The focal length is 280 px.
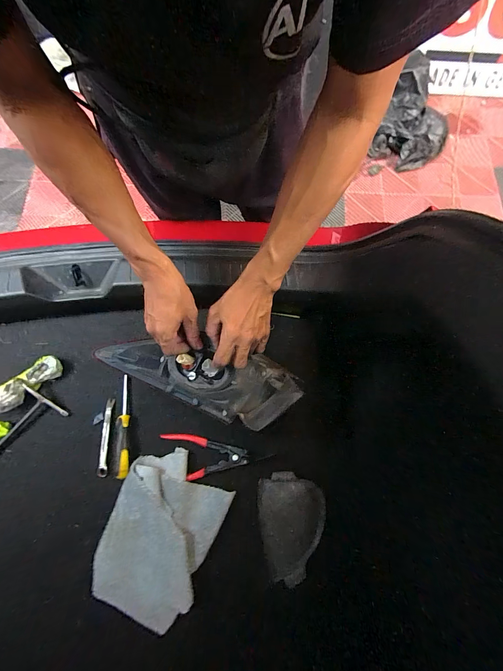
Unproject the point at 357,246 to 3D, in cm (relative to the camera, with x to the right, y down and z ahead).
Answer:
(16.5, -13.9, 43.8)

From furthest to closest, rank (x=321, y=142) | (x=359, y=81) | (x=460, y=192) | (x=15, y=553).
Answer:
(x=460, y=192) > (x=15, y=553) > (x=321, y=142) > (x=359, y=81)

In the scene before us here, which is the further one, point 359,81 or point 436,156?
point 436,156

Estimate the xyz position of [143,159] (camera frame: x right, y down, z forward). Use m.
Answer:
(-0.195, -0.318, 0.510)

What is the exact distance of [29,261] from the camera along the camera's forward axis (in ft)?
1.842

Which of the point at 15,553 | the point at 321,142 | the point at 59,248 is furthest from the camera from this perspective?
the point at 59,248

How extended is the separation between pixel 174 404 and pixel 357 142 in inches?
20.87

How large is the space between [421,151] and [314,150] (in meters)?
1.509

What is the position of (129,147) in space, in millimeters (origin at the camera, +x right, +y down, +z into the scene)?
(-213, -328, 492)

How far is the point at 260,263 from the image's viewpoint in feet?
1.300

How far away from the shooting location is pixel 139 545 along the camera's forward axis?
1.560 feet

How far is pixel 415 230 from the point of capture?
1.099 feet

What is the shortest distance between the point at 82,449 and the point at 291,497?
16.44 inches

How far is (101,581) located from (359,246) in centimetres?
69.4

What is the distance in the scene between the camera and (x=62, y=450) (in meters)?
0.548

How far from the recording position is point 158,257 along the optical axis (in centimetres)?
40.2

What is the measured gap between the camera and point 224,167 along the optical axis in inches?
16.98

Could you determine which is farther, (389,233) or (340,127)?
(389,233)

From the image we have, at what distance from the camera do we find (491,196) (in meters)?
1.429

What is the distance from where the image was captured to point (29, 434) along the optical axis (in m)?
0.563

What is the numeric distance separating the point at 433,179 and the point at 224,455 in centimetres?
167.4

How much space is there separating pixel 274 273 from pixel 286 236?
0.052 m

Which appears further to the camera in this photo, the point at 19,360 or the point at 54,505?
the point at 19,360
